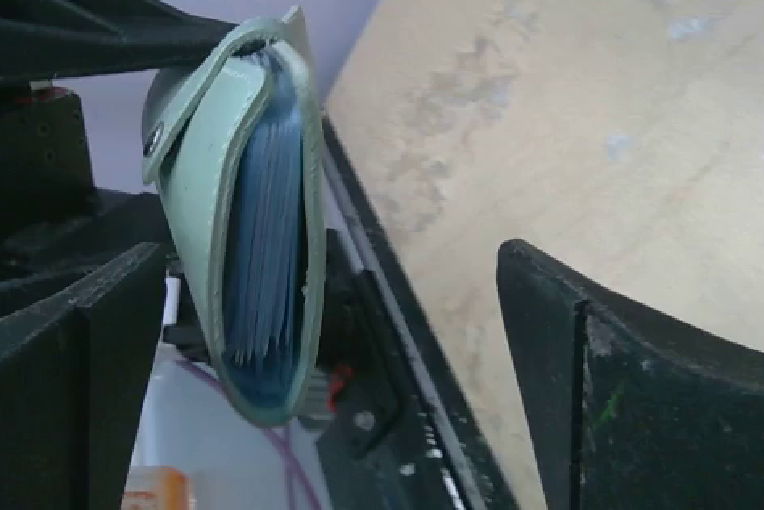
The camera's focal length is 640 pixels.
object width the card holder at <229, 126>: 4.0 centimeters
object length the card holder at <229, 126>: 9.1 centimeters
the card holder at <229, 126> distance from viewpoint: 14.5 centimeters
